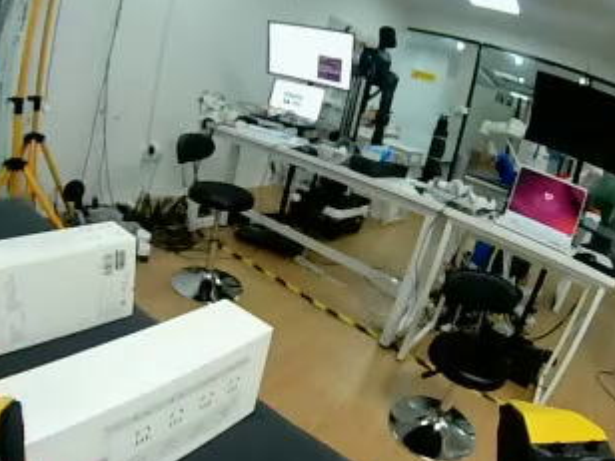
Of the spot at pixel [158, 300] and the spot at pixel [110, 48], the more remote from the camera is the spot at pixel [110, 48].
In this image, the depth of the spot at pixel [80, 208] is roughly 6.3 feet.
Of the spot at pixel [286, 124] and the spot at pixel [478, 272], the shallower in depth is the spot at pixel [478, 272].
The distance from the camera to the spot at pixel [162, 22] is 8.5 feet.
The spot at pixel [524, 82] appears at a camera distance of 16.0 feet.
